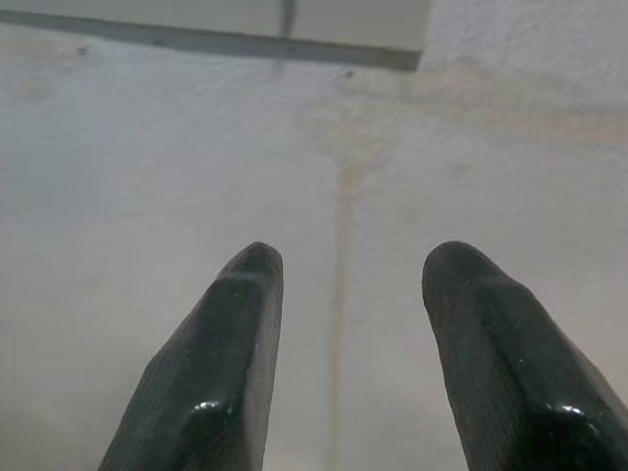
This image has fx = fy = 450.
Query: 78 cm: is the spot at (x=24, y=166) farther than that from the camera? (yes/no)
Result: No.
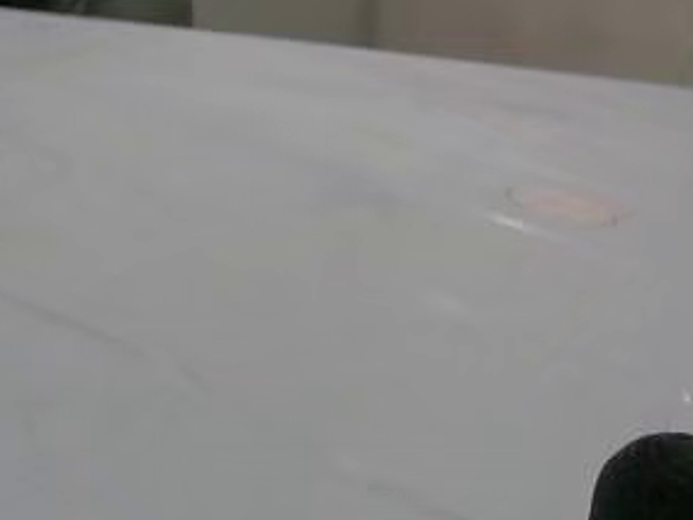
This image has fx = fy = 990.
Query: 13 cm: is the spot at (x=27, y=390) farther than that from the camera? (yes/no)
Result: Yes.
